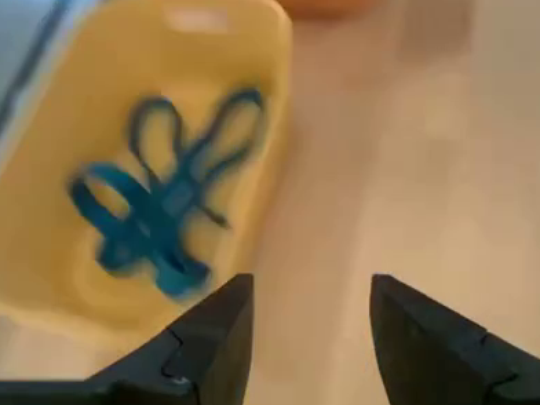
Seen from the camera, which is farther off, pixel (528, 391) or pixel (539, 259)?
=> pixel (539, 259)
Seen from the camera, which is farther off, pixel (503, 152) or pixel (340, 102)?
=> pixel (340, 102)
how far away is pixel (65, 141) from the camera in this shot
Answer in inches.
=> 11.1
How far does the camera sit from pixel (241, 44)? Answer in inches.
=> 11.4
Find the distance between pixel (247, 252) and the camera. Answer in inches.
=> 10.0
